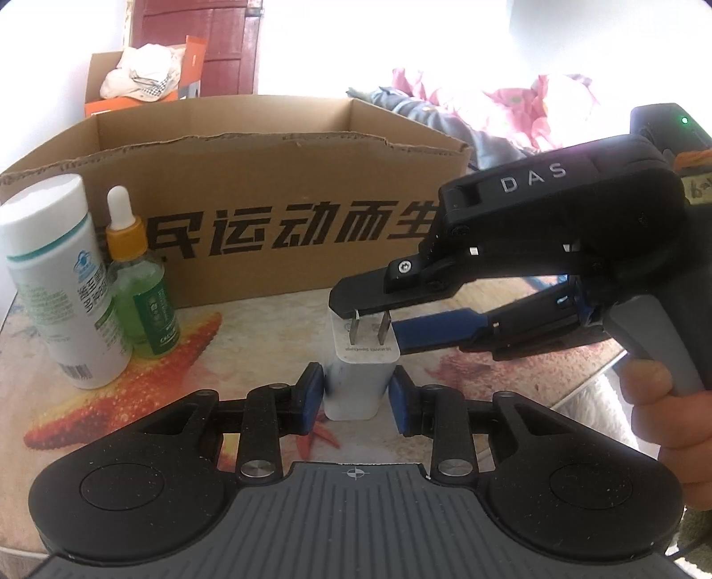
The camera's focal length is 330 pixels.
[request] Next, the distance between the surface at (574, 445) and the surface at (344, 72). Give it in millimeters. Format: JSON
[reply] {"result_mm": 2165}
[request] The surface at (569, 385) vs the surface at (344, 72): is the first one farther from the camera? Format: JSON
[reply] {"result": false}
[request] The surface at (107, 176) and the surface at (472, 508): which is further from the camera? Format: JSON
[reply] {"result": "surface at (107, 176)"}
